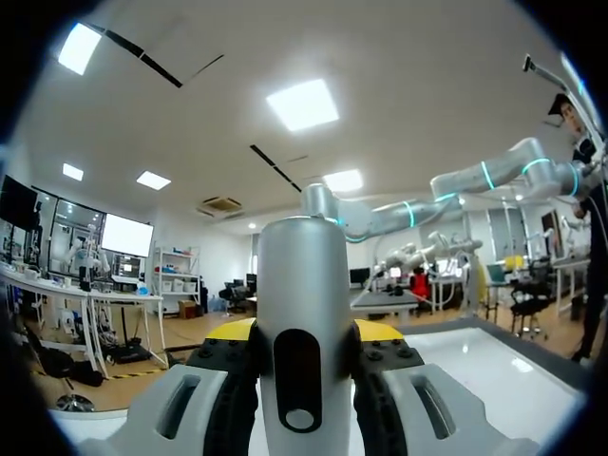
the spot at pixel (403, 145) or the spot at pixel (156, 214) nearer camera: the spot at pixel (403, 145)
the spot at pixel (208, 233) or the spot at pixel (406, 161) nearer camera: the spot at pixel (406, 161)
the spot at pixel (446, 132) or the spot at pixel (236, 312) nearer camera: the spot at pixel (446, 132)
the spot at pixel (225, 112) z distance from camera: 1.77 meters
straight-line distance the spot at pixel (236, 312) to the spot at pixel (446, 132): 6.04 meters
real distance the spot at pixel (225, 112) to the spot at pixel (406, 161): 2.62 meters
